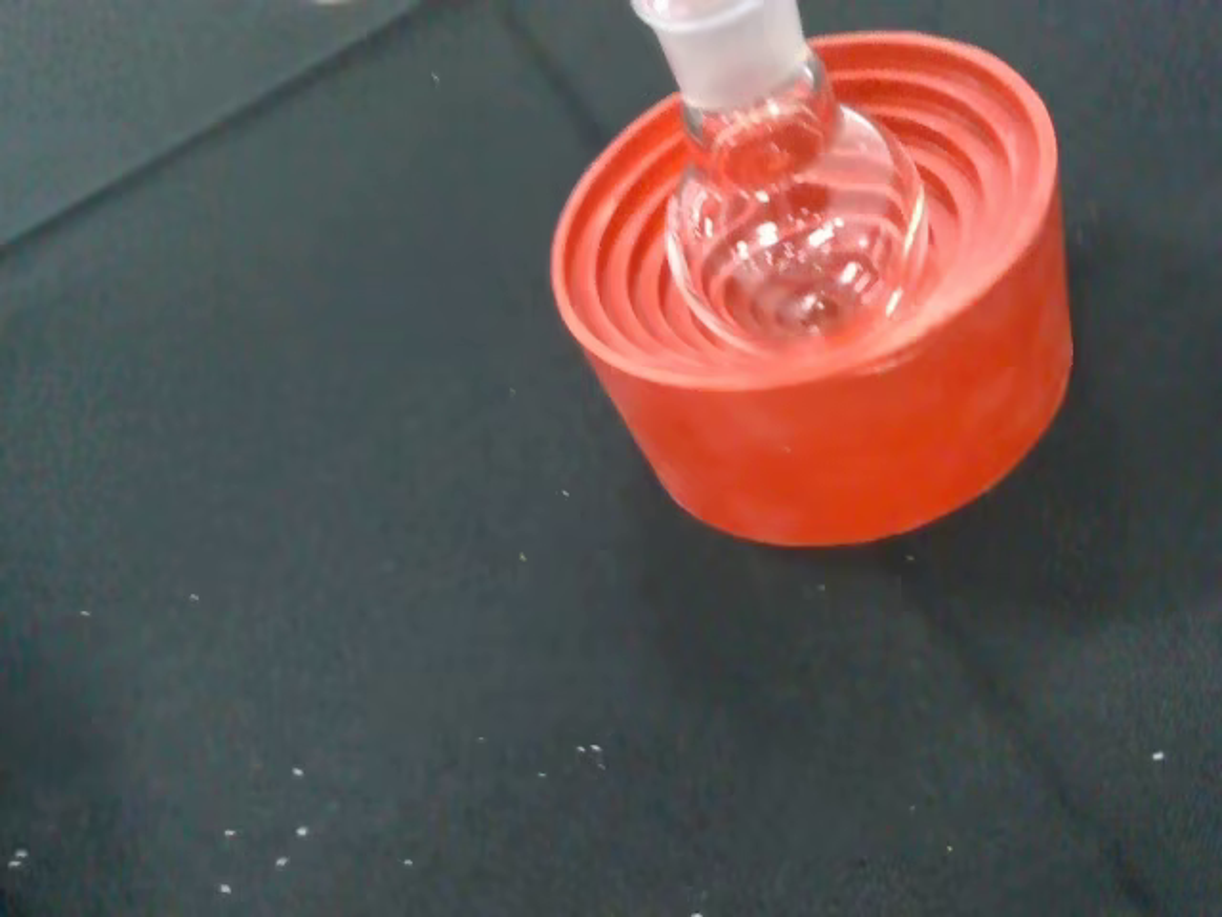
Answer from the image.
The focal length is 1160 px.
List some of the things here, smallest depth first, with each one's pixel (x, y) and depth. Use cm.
1. red round flask stand: [896, 430], 20.1 cm
2. clear glass flask: [793, 214], 21.1 cm

